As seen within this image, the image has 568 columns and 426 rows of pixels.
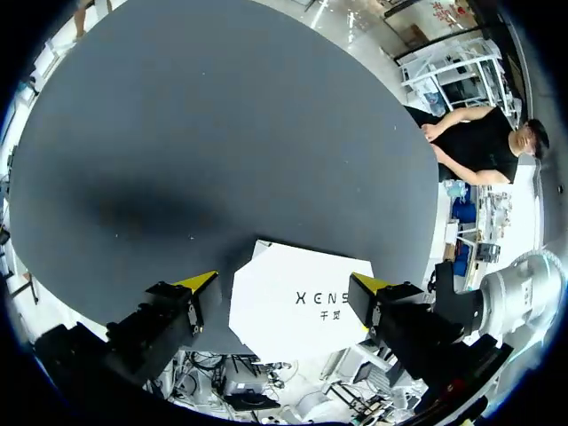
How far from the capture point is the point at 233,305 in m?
0.168

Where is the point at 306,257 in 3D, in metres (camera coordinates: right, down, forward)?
(0.026, 0.062, 0.228)

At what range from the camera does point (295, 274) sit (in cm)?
21.3

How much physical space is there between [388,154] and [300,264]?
0.334 metres

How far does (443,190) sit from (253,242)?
385.7 cm

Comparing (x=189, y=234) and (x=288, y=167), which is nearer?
(x=189, y=234)

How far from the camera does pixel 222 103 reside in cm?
21.6

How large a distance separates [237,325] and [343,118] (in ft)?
1.186

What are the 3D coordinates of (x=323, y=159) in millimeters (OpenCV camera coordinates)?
(61, -79, 290)

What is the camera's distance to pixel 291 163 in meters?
0.264

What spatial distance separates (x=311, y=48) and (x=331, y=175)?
284 millimetres

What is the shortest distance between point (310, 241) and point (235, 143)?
0.582ft

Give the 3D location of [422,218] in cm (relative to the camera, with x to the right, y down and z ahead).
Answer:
(43.5, 3.3, 47.9)

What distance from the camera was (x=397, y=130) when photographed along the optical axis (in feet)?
1.338

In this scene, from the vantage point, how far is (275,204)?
25.4 cm

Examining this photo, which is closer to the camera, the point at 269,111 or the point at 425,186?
the point at 269,111

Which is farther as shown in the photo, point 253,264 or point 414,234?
point 414,234

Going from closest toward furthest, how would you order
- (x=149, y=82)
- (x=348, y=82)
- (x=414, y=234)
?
(x=149, y=82)
(x=348, y=82)
(x=414, y=234)

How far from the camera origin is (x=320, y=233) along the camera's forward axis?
288 millimetres

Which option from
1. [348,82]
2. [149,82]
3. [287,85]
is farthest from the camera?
[348,82]

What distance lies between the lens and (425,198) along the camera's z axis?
48.9 centimetres

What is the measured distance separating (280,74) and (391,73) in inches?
111.69

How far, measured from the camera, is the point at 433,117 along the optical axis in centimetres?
75.0
